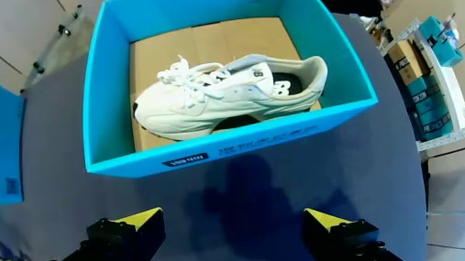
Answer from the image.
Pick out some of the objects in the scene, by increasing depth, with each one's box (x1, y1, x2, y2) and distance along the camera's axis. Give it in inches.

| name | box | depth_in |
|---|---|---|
| white sneaker | [134, 54, 327, 140] | 9.6 |
| brown cardboard box | [129, 17, 300, 151] | 14.2 |

